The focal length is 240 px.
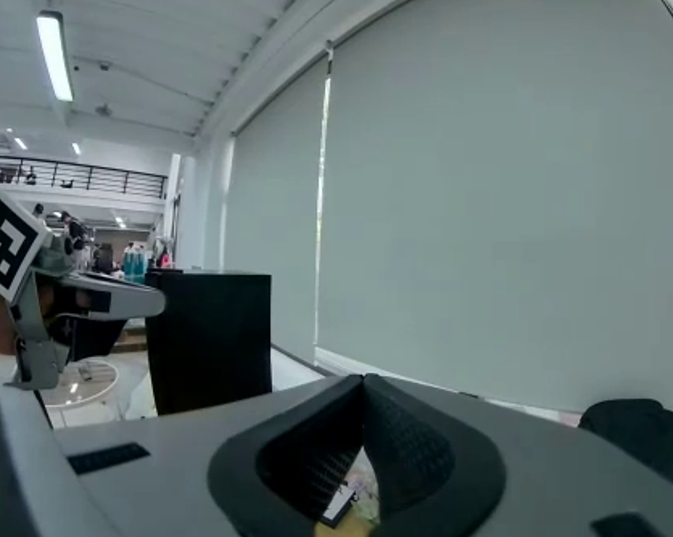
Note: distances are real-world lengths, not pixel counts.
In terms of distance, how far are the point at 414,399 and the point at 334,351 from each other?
46.23 inches

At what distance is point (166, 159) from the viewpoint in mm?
5243

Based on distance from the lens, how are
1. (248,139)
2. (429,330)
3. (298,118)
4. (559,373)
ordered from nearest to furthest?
1. (559,373)
2. (429,330)
3. (298,118)
4. (248,139)

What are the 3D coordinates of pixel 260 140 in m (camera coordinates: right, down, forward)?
(-0.701, -1.130, 2.003)

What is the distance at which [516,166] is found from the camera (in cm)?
60.6

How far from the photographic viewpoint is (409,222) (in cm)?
89.4

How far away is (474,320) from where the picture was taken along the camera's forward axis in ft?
2.343

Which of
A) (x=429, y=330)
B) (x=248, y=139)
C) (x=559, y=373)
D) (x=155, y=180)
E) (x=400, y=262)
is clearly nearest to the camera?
(x=559, y=373)

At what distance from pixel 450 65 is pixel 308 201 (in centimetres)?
99.1

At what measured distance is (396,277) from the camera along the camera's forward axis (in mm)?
936

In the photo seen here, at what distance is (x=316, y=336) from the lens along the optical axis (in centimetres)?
132.0

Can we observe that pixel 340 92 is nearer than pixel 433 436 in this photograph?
No

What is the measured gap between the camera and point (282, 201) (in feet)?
5.306

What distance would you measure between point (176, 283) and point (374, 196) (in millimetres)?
808

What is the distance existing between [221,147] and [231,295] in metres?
2.776

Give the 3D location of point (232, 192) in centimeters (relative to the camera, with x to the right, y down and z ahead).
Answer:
(-110.3, -79.3, 243.9)

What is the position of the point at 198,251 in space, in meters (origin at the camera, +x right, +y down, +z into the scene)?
(-1.809, -0.211, 3.032)

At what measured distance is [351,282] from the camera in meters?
1.115

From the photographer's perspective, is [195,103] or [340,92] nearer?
[340,92]

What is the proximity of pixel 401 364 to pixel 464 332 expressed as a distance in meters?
0.296

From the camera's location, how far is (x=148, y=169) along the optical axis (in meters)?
4.999

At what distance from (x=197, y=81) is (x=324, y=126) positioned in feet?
6.576

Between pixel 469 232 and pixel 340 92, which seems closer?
pixel 469 232
